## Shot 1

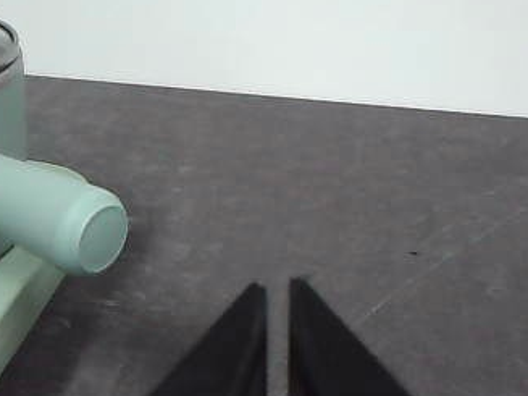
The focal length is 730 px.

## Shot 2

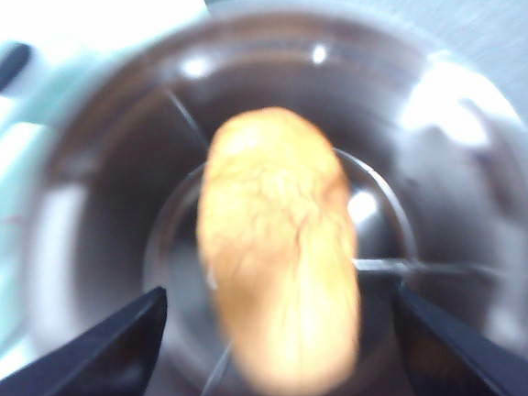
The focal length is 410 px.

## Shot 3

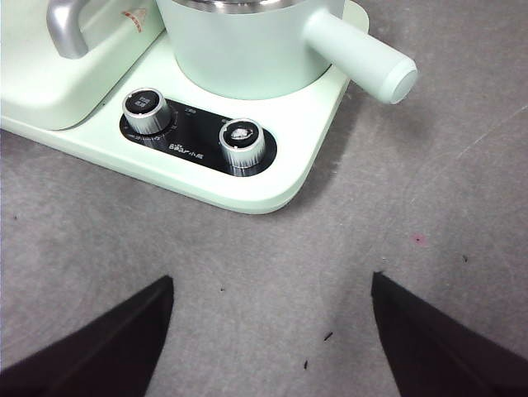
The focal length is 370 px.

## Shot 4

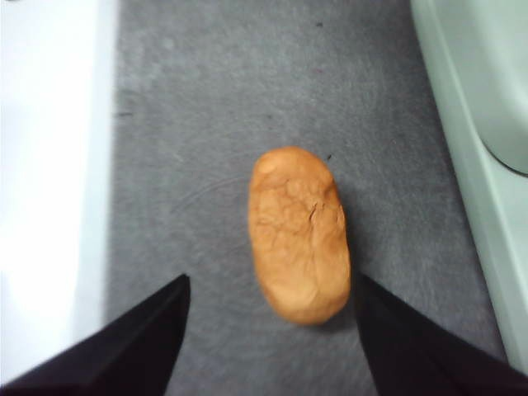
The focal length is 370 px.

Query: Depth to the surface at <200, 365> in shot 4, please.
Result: 20.4 centimetres.
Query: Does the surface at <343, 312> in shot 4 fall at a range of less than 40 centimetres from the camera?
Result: Yes.
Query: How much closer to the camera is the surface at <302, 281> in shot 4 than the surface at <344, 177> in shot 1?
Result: 40.7 centimetres.
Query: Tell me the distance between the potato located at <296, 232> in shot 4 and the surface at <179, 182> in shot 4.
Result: 9.6 centimetres.
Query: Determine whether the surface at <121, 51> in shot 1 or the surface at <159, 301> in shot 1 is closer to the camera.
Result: The surface at <159, 301> in shot 1.
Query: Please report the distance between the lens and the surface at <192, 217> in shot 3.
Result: 32.5 centimetres.
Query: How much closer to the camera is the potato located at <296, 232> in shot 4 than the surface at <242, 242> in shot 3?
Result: 12.9 centimetres.
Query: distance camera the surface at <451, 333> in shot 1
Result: 40.6 centimetres.
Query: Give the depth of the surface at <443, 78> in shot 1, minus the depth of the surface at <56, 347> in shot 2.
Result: 57.4 centimetres.
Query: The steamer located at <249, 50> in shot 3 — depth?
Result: 27.5 centimetres.
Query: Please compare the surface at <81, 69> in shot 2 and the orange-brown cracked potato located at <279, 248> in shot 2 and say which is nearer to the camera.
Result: The orange-brown cracked potato located at <279, 248> in shot 2.
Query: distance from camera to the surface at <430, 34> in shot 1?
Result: 71.0 centimetres.
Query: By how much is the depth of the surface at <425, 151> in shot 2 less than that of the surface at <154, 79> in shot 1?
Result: 58.9 centimetres.
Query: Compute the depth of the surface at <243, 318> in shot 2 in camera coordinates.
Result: 12.7 centimetres.
